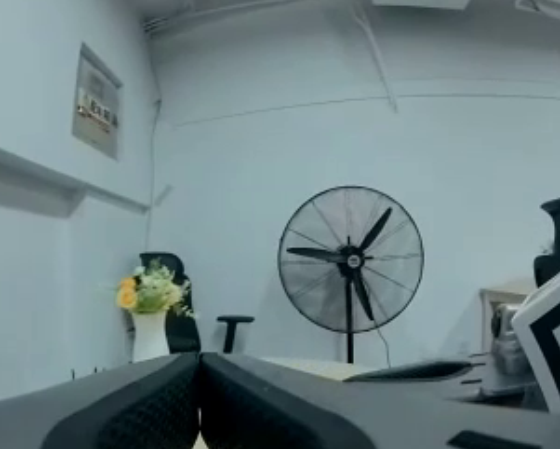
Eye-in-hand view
Euclidean distance the surface at (84, 362) to the surface at (393, 202): 1.82m
the surface at (393, 202) depth estimate: 1.59m
lens-to-surface at (326, 230) distance: 1.62m
depth of the surface at (157, 183): 1.95m
Distance (the surface at (157, 183), the surface at (326, 230)): 1.26m
depth reading for the surface at (45, 299): 0.93m
